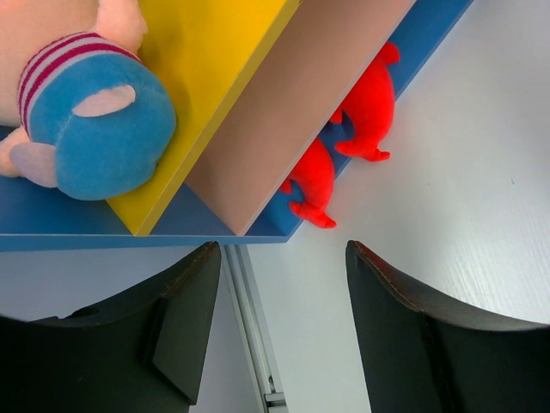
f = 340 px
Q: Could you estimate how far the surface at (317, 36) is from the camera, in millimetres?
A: 331 millimetres.
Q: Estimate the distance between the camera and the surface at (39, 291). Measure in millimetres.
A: 309 millimetres.
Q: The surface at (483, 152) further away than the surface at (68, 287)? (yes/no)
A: Yes.
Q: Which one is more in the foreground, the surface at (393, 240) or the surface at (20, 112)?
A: The surface at (20, 112).
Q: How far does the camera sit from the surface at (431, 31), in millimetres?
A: 409 millimetres.
